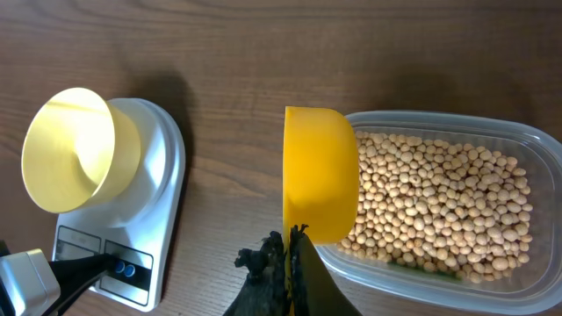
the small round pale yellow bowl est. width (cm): 12
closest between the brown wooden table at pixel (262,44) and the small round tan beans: small round tan beans
